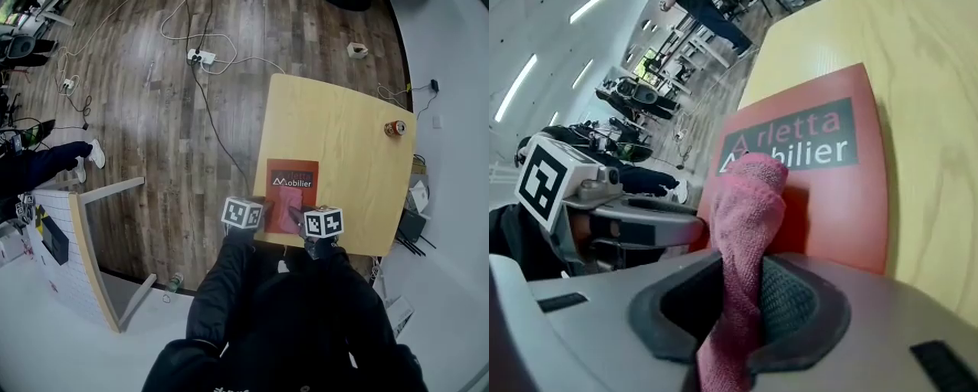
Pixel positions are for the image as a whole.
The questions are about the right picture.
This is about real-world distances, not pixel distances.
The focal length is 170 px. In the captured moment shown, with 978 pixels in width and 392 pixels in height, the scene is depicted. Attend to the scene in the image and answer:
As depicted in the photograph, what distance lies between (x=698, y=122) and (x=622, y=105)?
2292mm

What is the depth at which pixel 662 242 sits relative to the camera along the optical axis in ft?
0.481

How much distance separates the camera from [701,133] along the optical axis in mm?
1955

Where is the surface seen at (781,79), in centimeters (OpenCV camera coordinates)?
(6.7, -16.5, 19.5)

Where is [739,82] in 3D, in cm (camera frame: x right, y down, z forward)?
(6.4, -131.4, 165.4)

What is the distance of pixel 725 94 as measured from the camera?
71.08 inches

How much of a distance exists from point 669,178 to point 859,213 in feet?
5.890

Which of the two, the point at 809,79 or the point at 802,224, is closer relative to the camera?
the point at 802,224

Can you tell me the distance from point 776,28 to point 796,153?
0.353 metres

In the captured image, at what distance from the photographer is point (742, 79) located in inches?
64.88

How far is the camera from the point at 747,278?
0.091m

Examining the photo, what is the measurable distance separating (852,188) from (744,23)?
13.316 feet

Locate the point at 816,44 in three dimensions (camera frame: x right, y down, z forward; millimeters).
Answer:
(118, -210, 159)

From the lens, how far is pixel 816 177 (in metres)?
0.101

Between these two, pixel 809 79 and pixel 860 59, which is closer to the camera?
pixel 860 59

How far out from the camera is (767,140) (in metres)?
0.138

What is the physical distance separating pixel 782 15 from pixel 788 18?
99.28 inches

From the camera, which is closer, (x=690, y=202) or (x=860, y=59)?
(x=860, y=59)

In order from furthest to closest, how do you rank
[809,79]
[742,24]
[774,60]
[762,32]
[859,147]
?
[742,24] > [762,32] > [774,60] > [809,79] > [859,147]

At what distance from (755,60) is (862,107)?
215.6cm

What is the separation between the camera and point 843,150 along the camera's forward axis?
8.9 cm

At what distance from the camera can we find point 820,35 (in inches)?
6.11

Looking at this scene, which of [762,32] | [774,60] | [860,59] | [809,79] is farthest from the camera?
[762,32]
